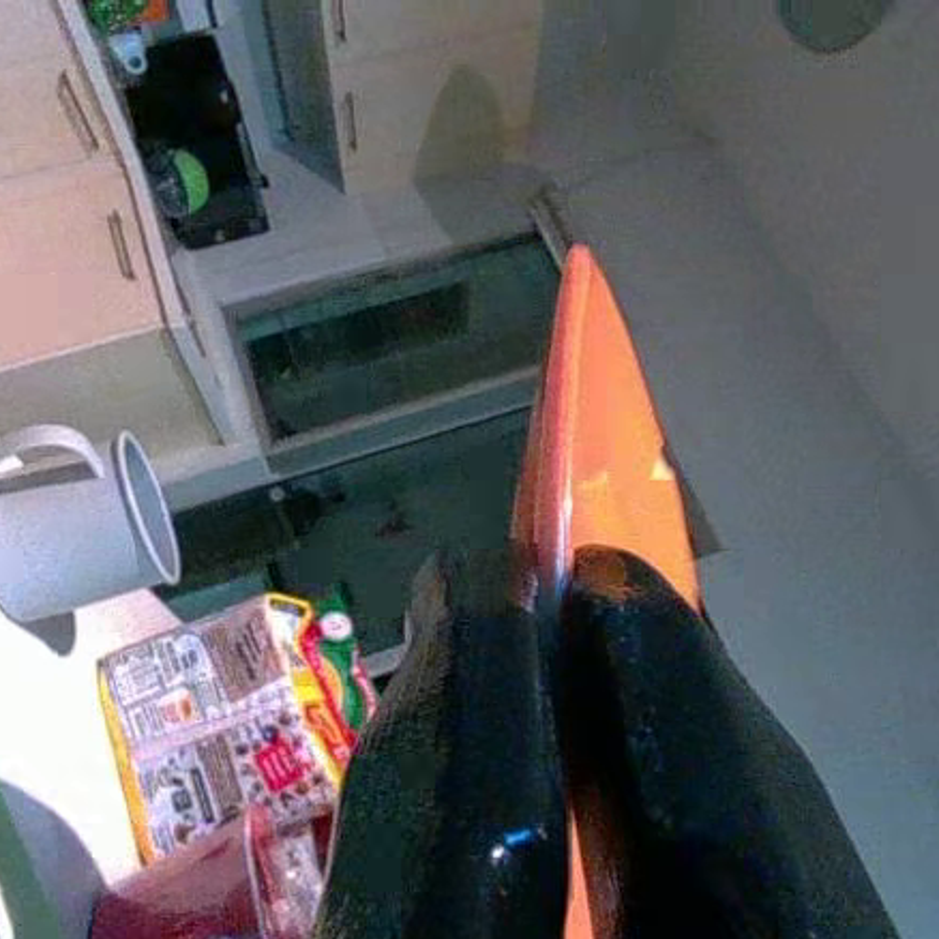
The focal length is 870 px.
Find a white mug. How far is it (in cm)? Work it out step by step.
Pixel: (63, 541)
Edge pixels: (41, 428), (90, 601)
Apparent size = sqrt((90 - 41)^2 + (601 - 428)^2) = 180 px
True size ≈ 9.0 cm
Distance = focal length * true size / apparent size = 870 * 9.0 / 180 = 43.5 cm
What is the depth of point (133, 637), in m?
0.634
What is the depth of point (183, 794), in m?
0.502
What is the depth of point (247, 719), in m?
0.519
